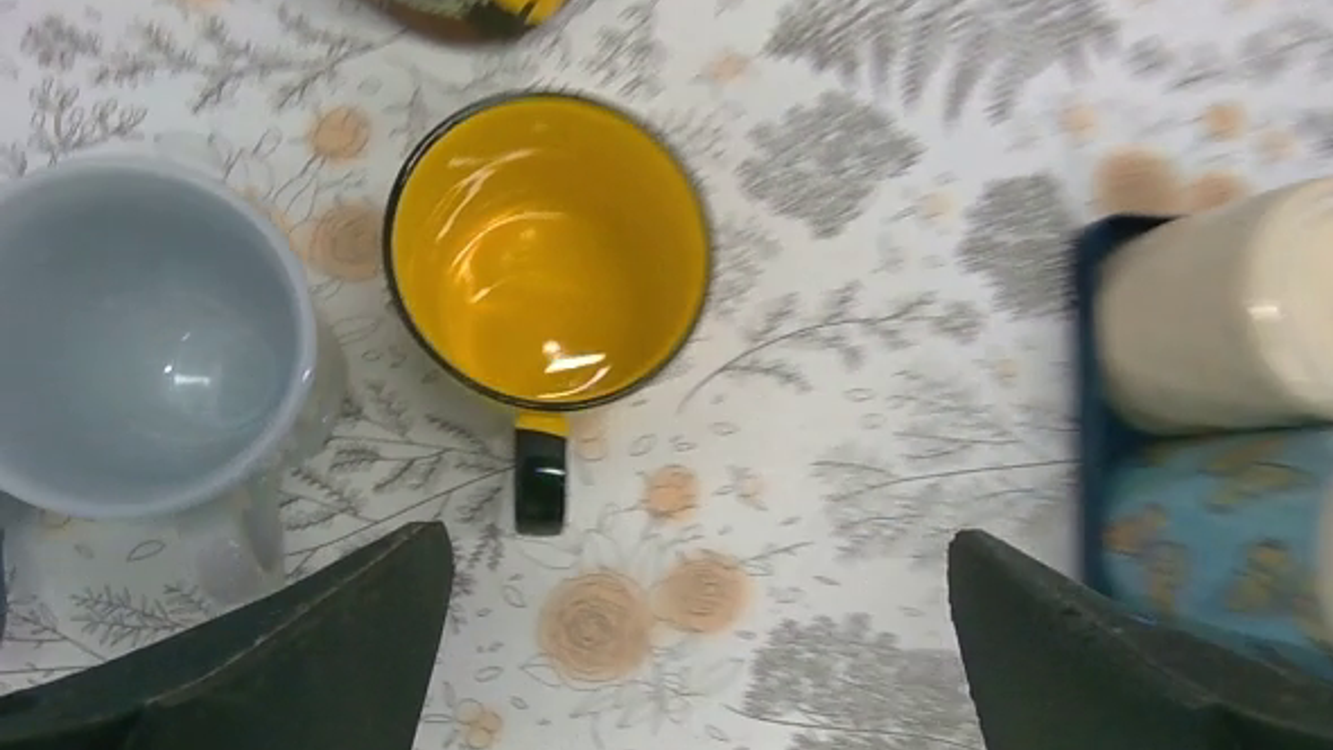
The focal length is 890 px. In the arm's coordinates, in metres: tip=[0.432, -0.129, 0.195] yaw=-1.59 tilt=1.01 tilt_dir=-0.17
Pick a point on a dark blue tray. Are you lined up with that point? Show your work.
Dark blue tray: pixel (1108, 441)
Spot straight below the gripper: (588, 544)
Error right in the picture ≈ 0.209 m
Error up in the picture ≈ 0.043 m
Picture right, in the arm's axes = (cos(yaw), sin(yaw)) = (cos(-1.59), sin(-1.59)) = (-0.019, -1.000)
Picture up, in the arm's axes = (-sin(yaw), cos(yaw)) = (1.000, -0.019)
Move = error right * picture right + error up * picture up = 0.209 * (-0.019, -1.000) + 0.043 * (1.000, -0.019) = (0.039, -0.210) m
Goal = tip + move = (0.432, -0.129) + (0.039, -0.210) = (0.471, -0.339) m
Distance to move = sqrt(0.039^2 + (-0.210)^2) = 0.214 m
Lined up (within 0.02 m)? 0.214 >= 0.02, so no
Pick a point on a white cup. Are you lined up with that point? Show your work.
White cup: pixel (1277, 308)
Spot straight below the gripper: (588, 544)
Error right in the picture ≈ 0.209 m
Error up in the picture ≈ 0.077 m
Picture right, in the arm's axes = (cos(yaw), sin(yaw)) = (cos(-1.59), sin(-1.59)) = (-0.019, -1.000)
Picture up, in the arm's axes = (-sin(yaw), cos(yaw)) = (1.000, -0.019)
Move = error right * picture right + error up * picture up = 0.209 * (-0.019, -1.000) + 0.077 * (1.000, -0.019) = (0.073, -0.210) m
Goal = tip + move = (0.432, -0.129) + (0.073, -0.210) = (0.505, -0.339) m
Distance to move = sqrt(0.073^2 + (-0.210)^2) = 0.222 m
Lined up (within 0.02 m)? 0.222 >= 0.02, so no
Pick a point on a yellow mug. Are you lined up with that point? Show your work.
Yellow mug: pixel (550, 249)
Spot straight below the gripper: (588, 544)
Error right in the picture ≈ -0.017 m
Error up in the picture ≈ 0.104 m
Picture right, in the arm's axes = (cos(yaw), sin(yaw)) = (cos(-1.59), sin(-1.59)) = (-0.019, -1.000)
Picture up, in the arm's axes = (-sin(yaw), cos(yaw)) = (1.000, -0.019)
Move = error right * picture right + error up * picture up = -0.017 * (-0.019, -1.000) + 0.104 * (1.000, -0.019) = (0.104, 0.015) m
Goal = tip + move = (0.432, -0.129) + (0.104, 0.015) = (0.536, -0.114) m
Distance to move = sqrt(0.104^2 + 0.015^2) = 0.105 m
Lined up (within 0.02 m)? 0.105 >= 0.02, so no
